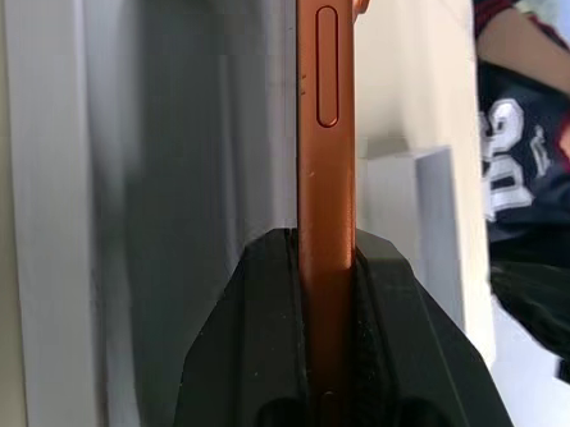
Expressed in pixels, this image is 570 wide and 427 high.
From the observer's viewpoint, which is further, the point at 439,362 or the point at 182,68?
the point at 182,68

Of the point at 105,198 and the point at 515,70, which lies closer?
the point at 105,198

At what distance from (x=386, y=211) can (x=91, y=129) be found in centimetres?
19.9

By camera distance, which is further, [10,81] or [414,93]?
[414,93]

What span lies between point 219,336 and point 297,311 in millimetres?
11

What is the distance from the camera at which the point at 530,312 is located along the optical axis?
198 mm

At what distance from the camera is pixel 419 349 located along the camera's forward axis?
0.207 ft

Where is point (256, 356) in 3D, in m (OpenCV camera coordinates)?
(-0.003, 0.017, 0.061)

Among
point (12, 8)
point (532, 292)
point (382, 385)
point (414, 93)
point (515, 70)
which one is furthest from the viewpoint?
point (515, 70)

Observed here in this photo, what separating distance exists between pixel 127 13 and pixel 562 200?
0.942 metres

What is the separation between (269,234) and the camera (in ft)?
0.289

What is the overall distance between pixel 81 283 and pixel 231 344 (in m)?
0.038

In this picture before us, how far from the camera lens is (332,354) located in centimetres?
7.5

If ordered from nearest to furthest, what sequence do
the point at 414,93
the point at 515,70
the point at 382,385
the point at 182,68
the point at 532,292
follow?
the point at 382,385
the point at 182,68
the point at 532,292
the point at 414,93
the point at 515,70

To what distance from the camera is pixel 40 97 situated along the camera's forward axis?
0.087 metres

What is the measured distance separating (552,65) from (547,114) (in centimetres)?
8.0

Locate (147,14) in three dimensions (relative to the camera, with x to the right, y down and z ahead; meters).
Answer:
(-0.031, -0.045, 0.112)

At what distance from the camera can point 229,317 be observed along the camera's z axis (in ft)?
0.226

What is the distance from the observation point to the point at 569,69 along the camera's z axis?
837 mm

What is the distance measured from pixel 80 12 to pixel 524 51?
0.903 meters

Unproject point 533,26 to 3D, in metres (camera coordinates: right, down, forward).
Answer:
(0.414, -0.314, 0.845)

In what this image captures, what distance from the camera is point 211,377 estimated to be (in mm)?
61

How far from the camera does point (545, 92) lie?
0.853 metres
